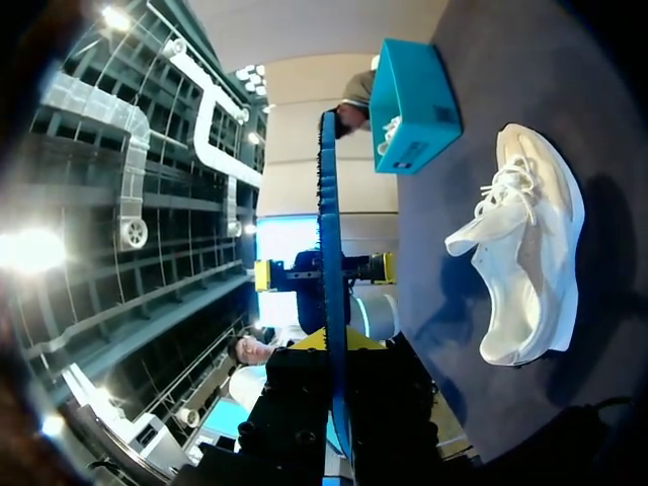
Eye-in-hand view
Input: distance from the spot at pixel (276, 255) to the spot at pixel (165, 299), in feet? Answer in JSON.
Output: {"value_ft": 16.8}
Input: What's the spatial distance between the spot at pixel (167, 195) and the spot at pixel (198, 299), in feet? Answer in JSON.
Output: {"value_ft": 10.0}
Input: The spot at pixel (198, 299) is how far from the camera, in feet? Answer in JSON.
Output: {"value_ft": 17.0}
Input: Camera-to-spot at pixel (167, 195) range, in feet? Answer in JSON.
Output: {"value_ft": 13.1}
